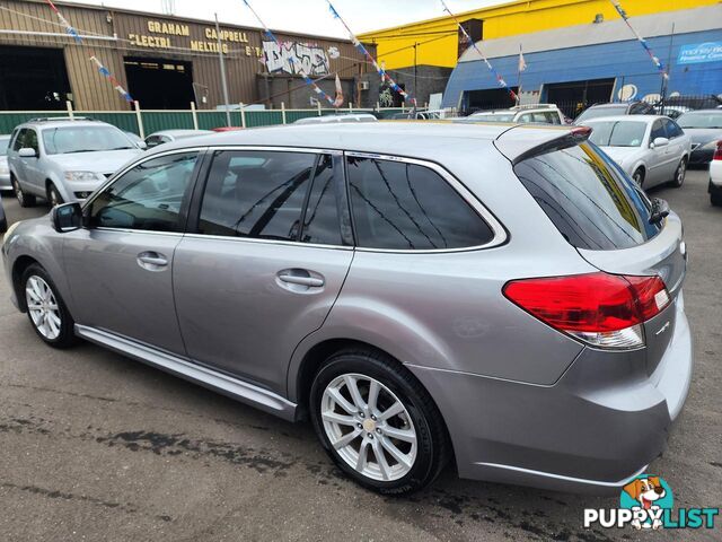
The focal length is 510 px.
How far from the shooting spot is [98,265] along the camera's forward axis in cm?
343

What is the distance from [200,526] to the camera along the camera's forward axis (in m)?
2.34

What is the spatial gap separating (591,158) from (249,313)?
1.93 meters

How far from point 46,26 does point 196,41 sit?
6.88m

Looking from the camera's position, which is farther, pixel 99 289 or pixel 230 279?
pixel 99 289

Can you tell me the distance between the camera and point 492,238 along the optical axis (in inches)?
80.1

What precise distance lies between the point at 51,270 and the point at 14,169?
9203 mm

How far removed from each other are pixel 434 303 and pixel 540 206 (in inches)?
22.4

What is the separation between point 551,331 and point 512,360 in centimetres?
18

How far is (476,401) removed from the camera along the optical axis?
204 centimetres

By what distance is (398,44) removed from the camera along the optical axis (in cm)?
4669

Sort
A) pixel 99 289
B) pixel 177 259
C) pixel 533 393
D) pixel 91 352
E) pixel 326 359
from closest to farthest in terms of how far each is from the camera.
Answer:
pixel 533 393 → pixel 326 359 → pixel 177 259 → pixel 99 289 → pixel 91 352

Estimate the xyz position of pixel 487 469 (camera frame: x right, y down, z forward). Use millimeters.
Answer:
(530, 827, 2129)

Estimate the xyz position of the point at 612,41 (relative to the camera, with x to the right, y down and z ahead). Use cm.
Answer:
(1382, -1264, 2808)

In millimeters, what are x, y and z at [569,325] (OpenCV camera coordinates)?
(759, 199, 1858)

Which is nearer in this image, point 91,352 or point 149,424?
point 149,424

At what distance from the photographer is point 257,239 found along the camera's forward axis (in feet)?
8.81

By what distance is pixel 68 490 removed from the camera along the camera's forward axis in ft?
8.49

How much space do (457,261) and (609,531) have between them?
1391 mm

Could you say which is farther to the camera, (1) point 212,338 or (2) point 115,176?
(2) point 115,176

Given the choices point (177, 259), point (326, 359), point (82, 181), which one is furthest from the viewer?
point (82, 181)

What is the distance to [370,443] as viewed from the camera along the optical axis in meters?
2.45

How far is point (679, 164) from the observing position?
1046 cm
